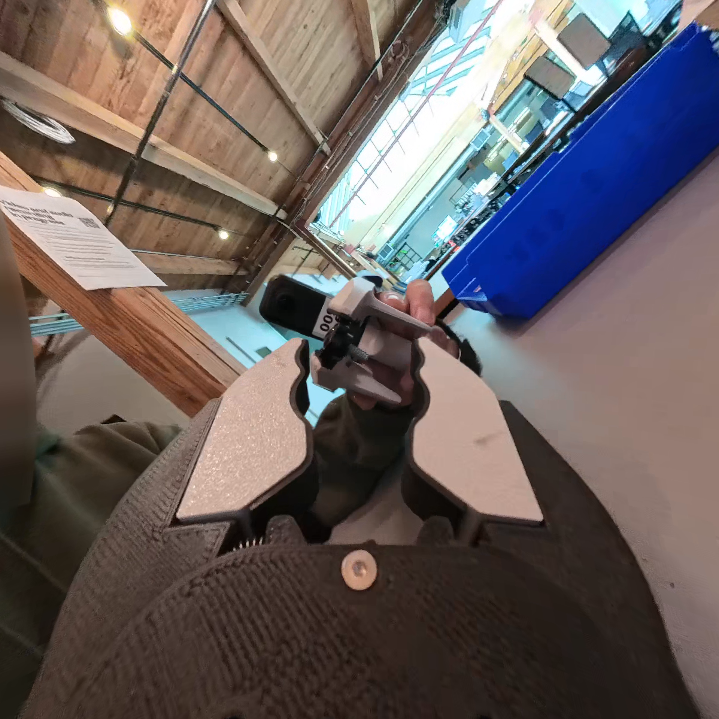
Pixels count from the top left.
How much depth separates the spot at (117, 66) from the spot at (463, 81)? Answer in feet.
9.0 ft
what depth is the spot at (330, 469) at
Answer in feet.
1.2 ft
Distance, the spot at (557, 131) to the spot at (139, 199)? Answer in feet.
13.1 ft
Which has the lower depth value, the spot at (557, 131) or the spot at (704, 703)?
The spot at (704, 703)
Out of the spot at (139, 199) and the spot at (150, 88), which one is the farther away?
The spot at (139, 199)
